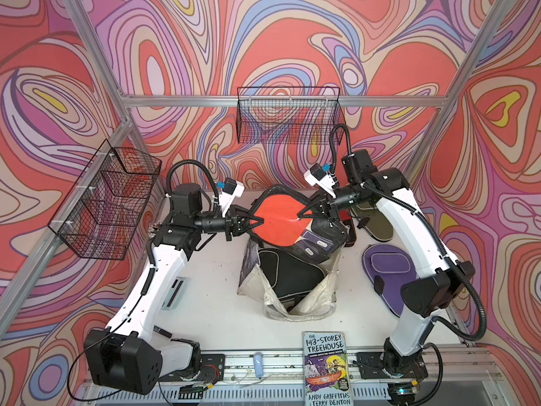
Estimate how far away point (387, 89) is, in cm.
91.3
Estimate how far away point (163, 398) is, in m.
0.694
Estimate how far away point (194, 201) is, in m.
0.574
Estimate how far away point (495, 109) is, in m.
0.733
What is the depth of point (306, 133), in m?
1.037
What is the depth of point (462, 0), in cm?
71.7
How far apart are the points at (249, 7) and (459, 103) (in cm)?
77.7
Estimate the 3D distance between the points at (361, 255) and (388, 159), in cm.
47.5
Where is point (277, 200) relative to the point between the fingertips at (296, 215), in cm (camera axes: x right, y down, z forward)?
-5.3, -3.9, -3.8
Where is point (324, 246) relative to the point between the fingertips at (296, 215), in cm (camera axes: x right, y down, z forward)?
8.5, 8.8, 4.1
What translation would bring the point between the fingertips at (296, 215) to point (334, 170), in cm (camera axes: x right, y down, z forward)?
8.5, -10.9, -7.3
